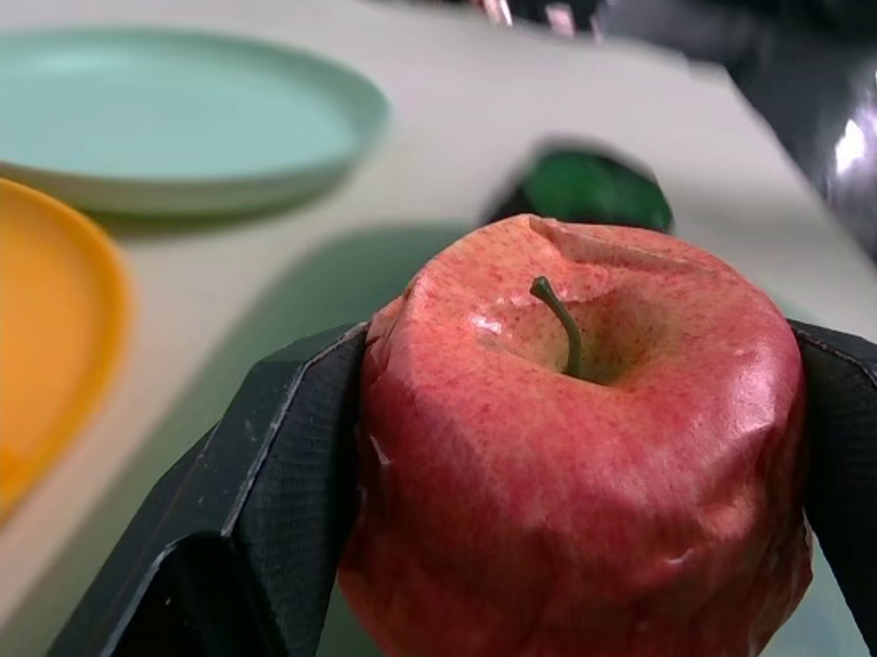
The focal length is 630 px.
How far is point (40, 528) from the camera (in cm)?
12.6
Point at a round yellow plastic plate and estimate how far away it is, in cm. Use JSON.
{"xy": [66, 294], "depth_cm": 17.3}
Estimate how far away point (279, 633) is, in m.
0.062
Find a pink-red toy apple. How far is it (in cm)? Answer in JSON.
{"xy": [603, 517], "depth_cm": 6.3}
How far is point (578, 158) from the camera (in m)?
0.179
